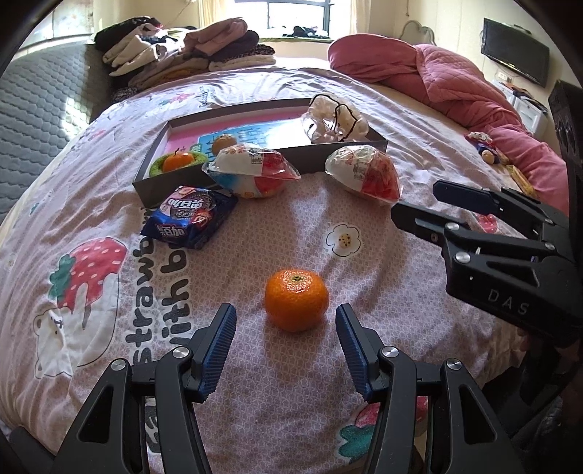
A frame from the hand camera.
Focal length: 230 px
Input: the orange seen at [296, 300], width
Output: 3.9 cm
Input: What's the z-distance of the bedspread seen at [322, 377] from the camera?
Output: 11.7 cm
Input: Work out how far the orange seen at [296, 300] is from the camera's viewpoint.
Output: 12.5 cm
